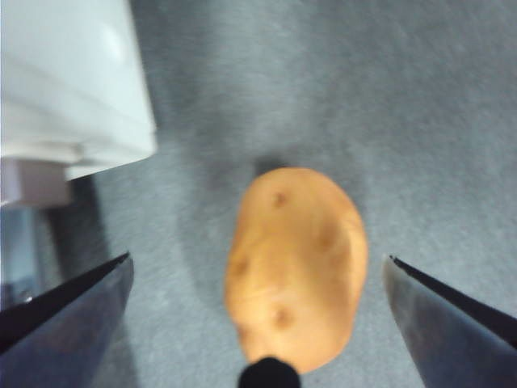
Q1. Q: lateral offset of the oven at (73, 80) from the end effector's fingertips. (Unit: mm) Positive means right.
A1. -65

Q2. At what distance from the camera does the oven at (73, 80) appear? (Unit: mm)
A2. 125

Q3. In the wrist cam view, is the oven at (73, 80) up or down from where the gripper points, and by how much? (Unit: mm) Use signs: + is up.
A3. 63

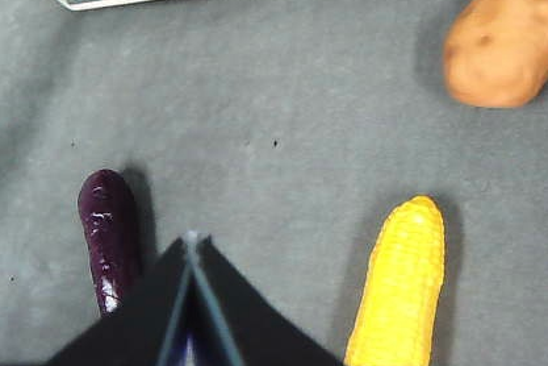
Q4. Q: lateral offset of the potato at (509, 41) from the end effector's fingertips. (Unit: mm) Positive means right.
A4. 182

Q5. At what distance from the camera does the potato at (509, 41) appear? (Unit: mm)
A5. 346

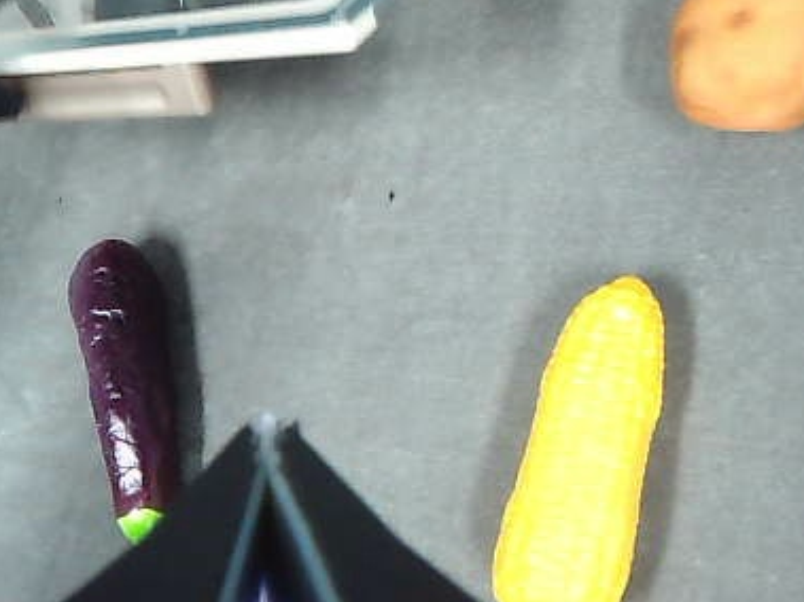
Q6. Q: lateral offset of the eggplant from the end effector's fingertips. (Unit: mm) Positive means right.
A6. -71

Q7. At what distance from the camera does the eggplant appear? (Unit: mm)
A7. 456

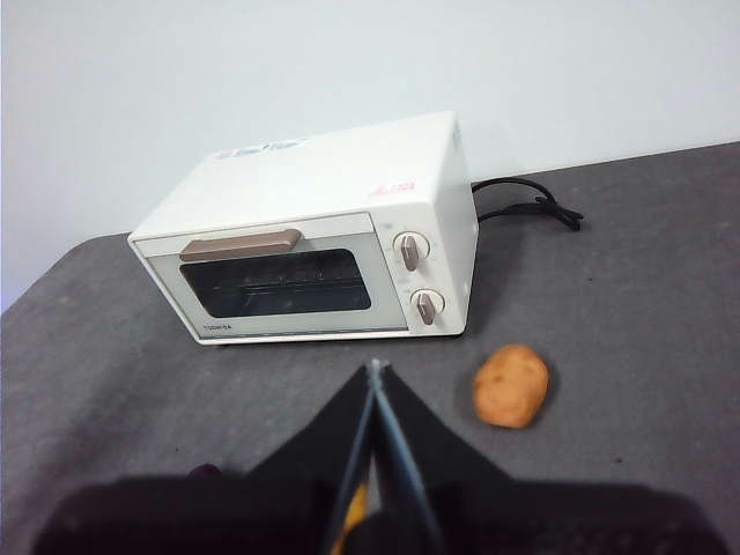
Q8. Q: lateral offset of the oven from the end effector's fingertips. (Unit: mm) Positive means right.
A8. -66

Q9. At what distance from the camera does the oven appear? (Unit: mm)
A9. 534

